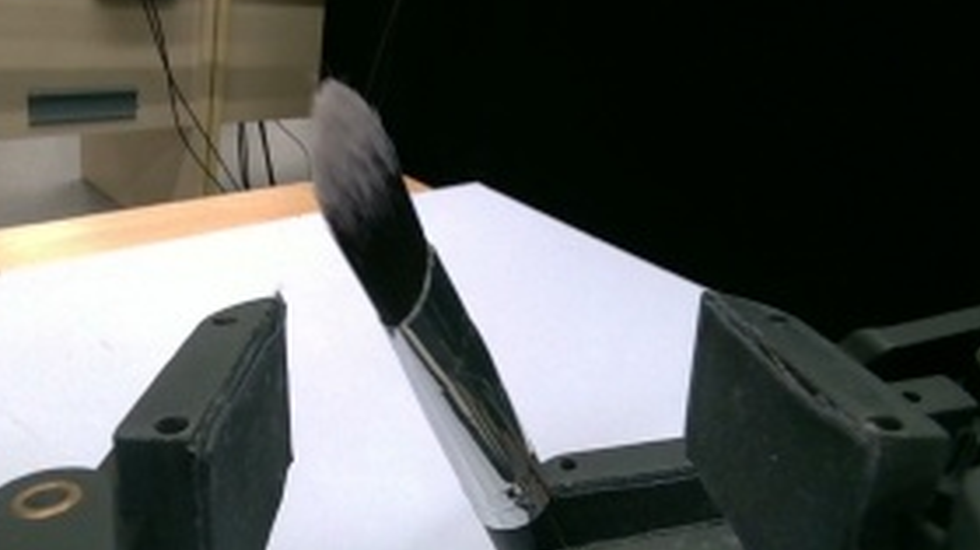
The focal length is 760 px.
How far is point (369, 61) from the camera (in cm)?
153.2
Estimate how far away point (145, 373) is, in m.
0.345
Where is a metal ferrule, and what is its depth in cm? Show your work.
Position in the image: (442, 352)
Edges: (429, 412), (498, 377)
Apparent span = √((498 - 429)² + (412 - 377)²) = 77 px
Physical span ≈ 1.0 cm
Depth = focal length × physical span / apparent span = 760 × 1.0 / 77 = 9.9 cm
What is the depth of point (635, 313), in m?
0.491
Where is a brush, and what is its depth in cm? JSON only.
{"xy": [365, 194], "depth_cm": 8.3}
